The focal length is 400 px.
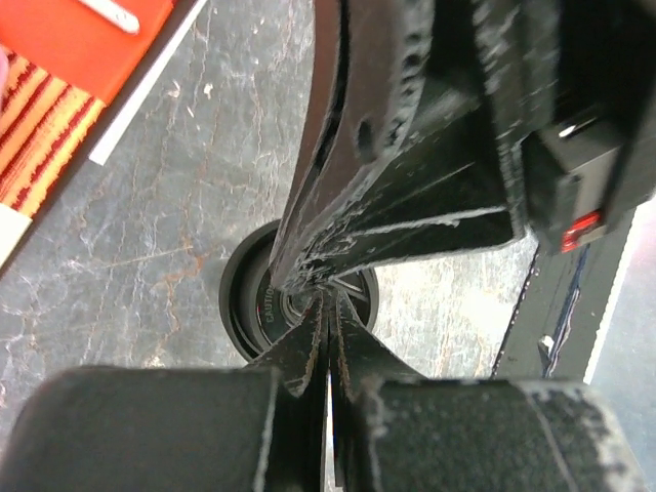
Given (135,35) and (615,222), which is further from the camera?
(135,35)

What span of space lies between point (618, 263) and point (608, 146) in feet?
1.57

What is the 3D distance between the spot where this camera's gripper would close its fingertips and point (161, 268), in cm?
19.3

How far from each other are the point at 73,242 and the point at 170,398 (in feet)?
0.97

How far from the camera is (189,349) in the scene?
0.989ft

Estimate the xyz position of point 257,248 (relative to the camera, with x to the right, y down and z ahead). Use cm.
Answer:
(-3.8, 0.1, 20.3)

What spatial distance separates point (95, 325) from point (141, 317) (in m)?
0.03

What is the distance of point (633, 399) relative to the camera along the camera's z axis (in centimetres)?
46.4

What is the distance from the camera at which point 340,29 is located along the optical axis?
75 millimetres

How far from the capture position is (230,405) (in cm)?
3.2

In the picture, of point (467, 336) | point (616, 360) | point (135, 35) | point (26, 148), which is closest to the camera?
point (26, 148)

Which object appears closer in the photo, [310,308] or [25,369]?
[310,308]

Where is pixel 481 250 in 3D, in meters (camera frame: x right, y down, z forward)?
(0.045, 0.001, 0.122)

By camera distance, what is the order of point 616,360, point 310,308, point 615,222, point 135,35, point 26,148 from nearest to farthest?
point 615,222 < point 310,308 < point 26,148 < point 135,35 < point 616,360

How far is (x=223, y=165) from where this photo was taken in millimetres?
313

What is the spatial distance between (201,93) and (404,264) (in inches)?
8.72

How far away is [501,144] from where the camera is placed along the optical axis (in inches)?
2.86

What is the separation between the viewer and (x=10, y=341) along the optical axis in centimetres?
26.3

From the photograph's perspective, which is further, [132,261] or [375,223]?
[132,261]

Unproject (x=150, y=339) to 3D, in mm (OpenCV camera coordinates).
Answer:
(-134, 67, 292)

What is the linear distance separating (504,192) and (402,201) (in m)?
0.03

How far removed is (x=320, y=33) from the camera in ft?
0.28

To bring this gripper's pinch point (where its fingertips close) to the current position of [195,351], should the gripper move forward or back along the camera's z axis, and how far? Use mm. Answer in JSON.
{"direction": "forward", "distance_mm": 153}

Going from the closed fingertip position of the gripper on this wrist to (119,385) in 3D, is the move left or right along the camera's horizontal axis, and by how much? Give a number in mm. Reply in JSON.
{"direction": "left", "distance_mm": 16}

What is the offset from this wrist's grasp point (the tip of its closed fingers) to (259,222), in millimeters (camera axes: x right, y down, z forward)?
(-58, -38, 173)

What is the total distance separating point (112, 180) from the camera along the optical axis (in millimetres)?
286

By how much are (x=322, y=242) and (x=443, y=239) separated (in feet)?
0.13
